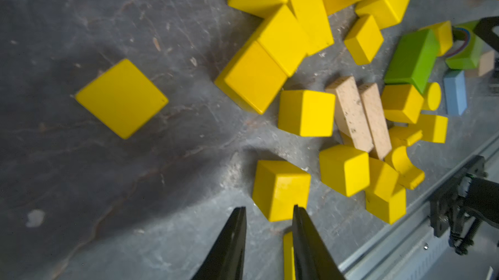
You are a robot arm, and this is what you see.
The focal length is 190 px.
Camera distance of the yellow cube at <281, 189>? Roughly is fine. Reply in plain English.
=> In camera coordinates, the yellow cube at <281, 189> has a depth of 119 millimetres.
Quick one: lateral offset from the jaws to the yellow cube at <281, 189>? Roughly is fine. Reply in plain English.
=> In the left-right direction, the yellow cube at <281, 189> is displaced from the claw by 9 millimetres right.
